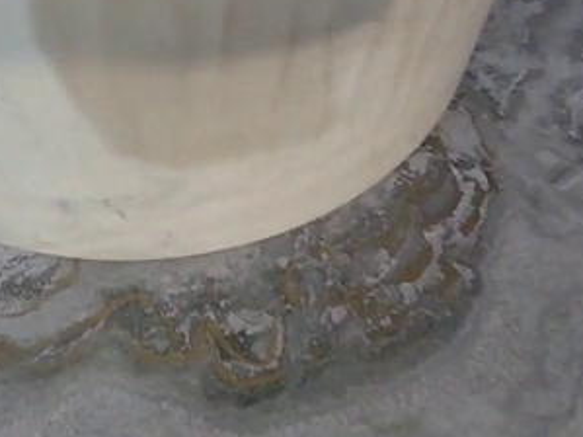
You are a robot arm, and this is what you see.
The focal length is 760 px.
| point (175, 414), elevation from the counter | 0.000 m |
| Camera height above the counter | 0.184 m |
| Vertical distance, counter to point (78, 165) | 0.048 m |
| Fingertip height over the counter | 0.089 m |
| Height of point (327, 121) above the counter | 0.048 m |
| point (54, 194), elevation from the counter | 0.035 m |
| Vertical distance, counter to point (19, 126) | 0.061 m |
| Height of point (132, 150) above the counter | 0.053 m |
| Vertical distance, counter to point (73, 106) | 0.069 m |
